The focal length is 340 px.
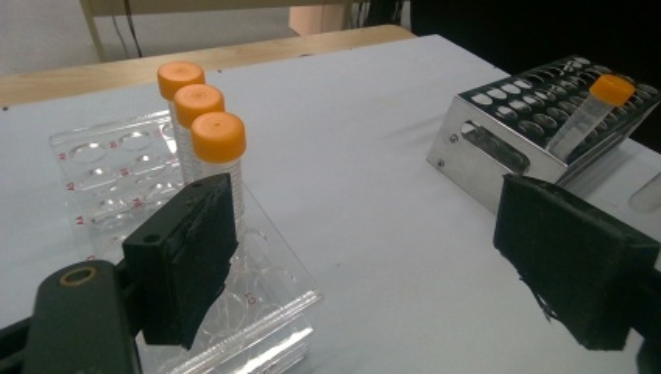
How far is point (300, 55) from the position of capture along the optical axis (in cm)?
50.5

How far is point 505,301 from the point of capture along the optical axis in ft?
0.776

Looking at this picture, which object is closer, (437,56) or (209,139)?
(209,139)

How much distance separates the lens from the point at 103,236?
0.150m

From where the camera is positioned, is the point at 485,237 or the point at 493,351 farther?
the point at 485,237

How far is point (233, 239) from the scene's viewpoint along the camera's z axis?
92mm

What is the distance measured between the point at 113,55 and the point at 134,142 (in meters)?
1.816

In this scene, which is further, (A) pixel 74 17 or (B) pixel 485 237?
(A) pixel 74 17

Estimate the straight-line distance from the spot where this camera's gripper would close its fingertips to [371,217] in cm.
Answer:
16.5

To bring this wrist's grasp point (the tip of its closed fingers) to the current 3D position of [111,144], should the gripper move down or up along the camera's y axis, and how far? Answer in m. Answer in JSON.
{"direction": "up", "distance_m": 0.026}

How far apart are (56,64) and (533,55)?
78.81 inches

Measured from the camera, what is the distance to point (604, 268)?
64 mm

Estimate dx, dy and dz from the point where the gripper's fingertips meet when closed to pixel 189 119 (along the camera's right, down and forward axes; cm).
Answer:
(-6.9, -3.1, 3.1)

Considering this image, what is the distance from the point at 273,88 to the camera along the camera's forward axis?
39.0 cm

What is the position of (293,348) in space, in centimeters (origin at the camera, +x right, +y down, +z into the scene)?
(-1.8, 8.2, 17.1)

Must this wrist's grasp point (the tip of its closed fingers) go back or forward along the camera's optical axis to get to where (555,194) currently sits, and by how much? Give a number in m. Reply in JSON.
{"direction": "back", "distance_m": 0.033}

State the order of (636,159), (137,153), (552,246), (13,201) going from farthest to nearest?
1. (636,159)
2. (13,201)
3. (137,153)
4. (552,246)

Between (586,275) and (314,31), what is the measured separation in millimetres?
2253

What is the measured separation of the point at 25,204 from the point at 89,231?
13.4 cm

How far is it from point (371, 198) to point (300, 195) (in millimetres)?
61

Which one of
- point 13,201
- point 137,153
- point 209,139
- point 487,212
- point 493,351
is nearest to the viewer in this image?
point 209,139

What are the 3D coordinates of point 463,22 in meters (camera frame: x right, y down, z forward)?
(0.478, -0.590, 1.205)

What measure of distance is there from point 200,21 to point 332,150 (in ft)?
7.474

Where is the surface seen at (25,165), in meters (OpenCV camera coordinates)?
(-0.234, -0.016, 0.258)

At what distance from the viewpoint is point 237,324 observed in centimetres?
13.3

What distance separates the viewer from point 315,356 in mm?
193

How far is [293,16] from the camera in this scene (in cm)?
227.9
